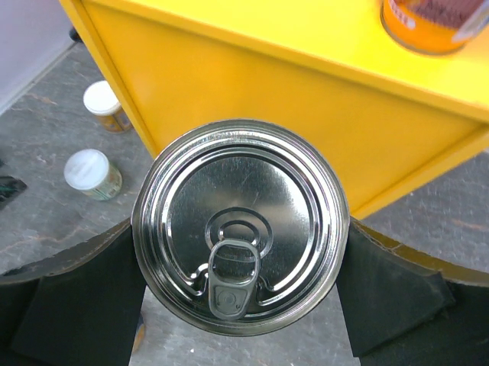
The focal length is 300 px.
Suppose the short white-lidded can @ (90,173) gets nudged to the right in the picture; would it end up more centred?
yes

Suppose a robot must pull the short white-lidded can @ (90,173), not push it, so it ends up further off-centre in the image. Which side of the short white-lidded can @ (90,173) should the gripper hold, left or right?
left

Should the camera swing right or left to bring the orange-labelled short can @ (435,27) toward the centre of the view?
right

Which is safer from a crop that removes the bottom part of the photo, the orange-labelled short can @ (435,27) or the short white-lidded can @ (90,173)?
the orange-labelled short can

